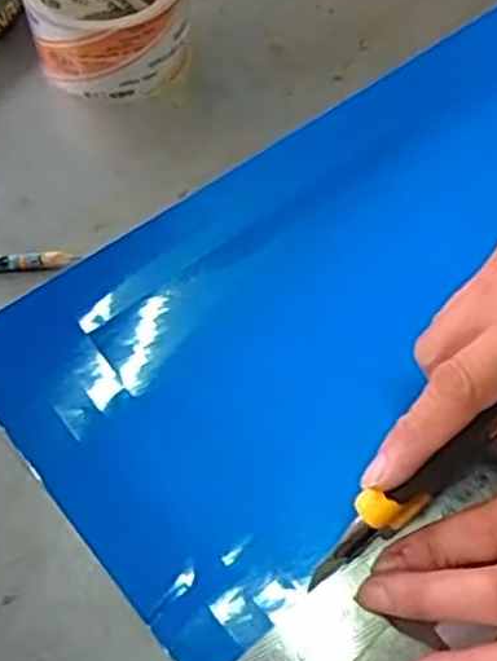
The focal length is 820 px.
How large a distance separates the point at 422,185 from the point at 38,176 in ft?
0.66

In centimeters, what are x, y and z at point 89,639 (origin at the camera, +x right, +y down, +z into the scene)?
(-5.9, 11.4, 31.5)

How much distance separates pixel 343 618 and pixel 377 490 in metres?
0.05

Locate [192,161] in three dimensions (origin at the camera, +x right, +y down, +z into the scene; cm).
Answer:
(-3.0, -9.2, 43.7)

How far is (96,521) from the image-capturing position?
1.098ft

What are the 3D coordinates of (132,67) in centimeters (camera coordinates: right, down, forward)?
(-6.3, -14.4, 44.0)

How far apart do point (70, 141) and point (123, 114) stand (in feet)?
0.11

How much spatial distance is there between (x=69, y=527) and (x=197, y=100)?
0.24m

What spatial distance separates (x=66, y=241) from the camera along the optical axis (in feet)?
1.37

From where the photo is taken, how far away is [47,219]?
1.375ft

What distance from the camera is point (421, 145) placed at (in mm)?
430

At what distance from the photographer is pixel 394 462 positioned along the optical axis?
0.987 ft

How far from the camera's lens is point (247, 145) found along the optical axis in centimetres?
44.6

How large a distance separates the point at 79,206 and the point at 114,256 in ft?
0.21

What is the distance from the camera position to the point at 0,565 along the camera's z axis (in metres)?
0.33

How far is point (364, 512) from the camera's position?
31.2 centimetres

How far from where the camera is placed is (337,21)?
1.618 feet

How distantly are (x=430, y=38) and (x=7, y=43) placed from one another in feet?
0.83
